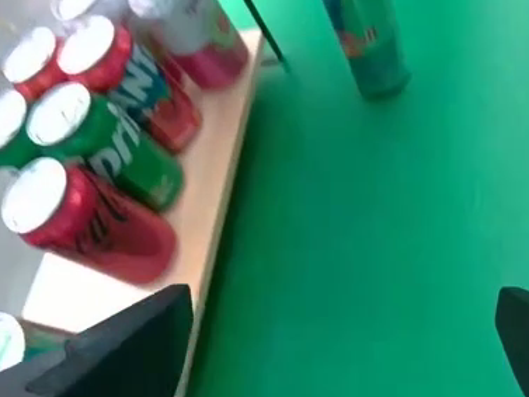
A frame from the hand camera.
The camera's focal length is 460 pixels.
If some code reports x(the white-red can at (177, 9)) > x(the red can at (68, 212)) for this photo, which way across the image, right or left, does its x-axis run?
right
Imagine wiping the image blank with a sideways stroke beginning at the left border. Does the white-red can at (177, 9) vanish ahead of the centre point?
yes
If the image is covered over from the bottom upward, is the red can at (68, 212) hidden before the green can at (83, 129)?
yes
